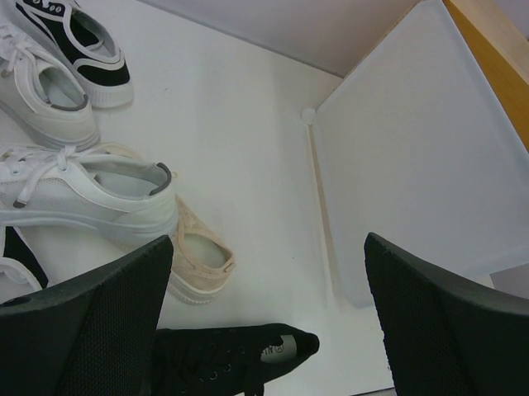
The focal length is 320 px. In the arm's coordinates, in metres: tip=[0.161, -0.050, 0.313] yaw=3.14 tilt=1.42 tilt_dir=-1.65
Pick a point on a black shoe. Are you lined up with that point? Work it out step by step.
Black shoe: at (219, 362)
Where the gripper would land if it went straight down: (149, 328)
Error right in the image ~ 0.072 m
Error up in the image ~ -0.037 m
Image right, in the arm's axes = (cos(yaw), sin(yaw)) = (cos(3.14), sin(3.14)) = (-1.000, 0.002)
Image up, in the arm's axes = (-sin(yaw), cos(yaw)) = (-0.002, -1.000)
Move = error right * image right + error up * image up = 0.072 * (-1.000, 0.002) + (-0.037) * (-0.002, -1.000) = (-0.072, 0.037) m
New position = tip + move = (0.161, -0.050) + (-0.072, 0.037) = (0.089, -0.013) m
Distance to move = sqrt((-0.072)**2 + 0.037**2) = 0.081 m
Lined up (within 0.02 m)? 0.081 >= 0.02, so no
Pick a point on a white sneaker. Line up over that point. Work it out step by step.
White sneaker: at (120, 197)
Where the gripper would land if it went straight down: (149, 328)
Error right in the image ~ -0.066 m
Error up in the image ~ 0.095 m
Image right, in the arm's axes = (cos(yaw), sin(yaw)) = (cos(3.14), sin(3.14)) = (-1.000, 0.002)
Image up, in the arm's axes = (-sin(yaw), cos(yaw)) = (-0.002, -1.000)
Move = error right * image right + error up * image up = -0.066 * (-1.000, 0.002) + 0.095 * (-0.002, -1.000) = (0.066, -0.095) m
New position = tip + move = (0.161, -0.050) + (0.066, -0.095) = (0.227, -0.145) m
Distance to move = sqrt(0.066**2 + (-0.095)**2) = 0.116 m
Lined up before the move (within 0.02 m)? 0.116 >= 0.02, so no
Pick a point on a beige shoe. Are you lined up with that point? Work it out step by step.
Beige shoe: at (202, 261)
Where the gripper would land if it went straight down: (149, 328)
Error right in the image ~ 0.042 m
Error up in the image ~ 0.074 m
Image right, in the arm's axes = (cos(yaw), sin(yaw)) = (cos(3.14), sin(3.14)) = (-1.000, 0.002)
Image up, in the arm's axes = (-sin(yaw), cos(yaw)) = (-0.002, -1.000)
Move = error right * image right + error up * image up = 0.042 * (-1.000, 0.002) + 0.074 * (-0.002, -1.000) = (-0.042, -0.074) m
New position = tip + move = (0.161, -0.050) + (-0.042, -0.074) = (0.119, -0.124) m
Distance to move = sqrt((-0.042)**2 + (-0.074)**2) = 0.085 m
Lined up (within 0.02 m)? 0.085 >= 0.02, so no
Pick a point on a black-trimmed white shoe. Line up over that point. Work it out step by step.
Black-trimmed white shoe: at (63, 28)
Where the gripper would land if it went straight down: (149, 328)
Error right in the image ~ -0.186 m
Error up in the image ~ 0.345 m
Image right, in the arm's axes = (cos(yaw), sin(yaw)) = (cos(3.14), sin(3.14)) = (-1.000, 0.002)
Image up, in the arm's axes = (-sin(yaw), cos(yaw)) = (-0.002, -1.000)
Move = error right * image right + error up * image up = -0.186 * (-1.000, 0.002) + 0.345 * (-0.002, -1.000) = (0.185, -0.345) m
New position = tip + move = (0.161, -0.050) + (0.185, -0.345) = (0.346, -0.395) m
Distance to move = sqrt(0.185**2 + (-0.345)**2) = 0.391 m
Lined up before the move (within 0.02 m)? 0.391 >= 0.02, so no
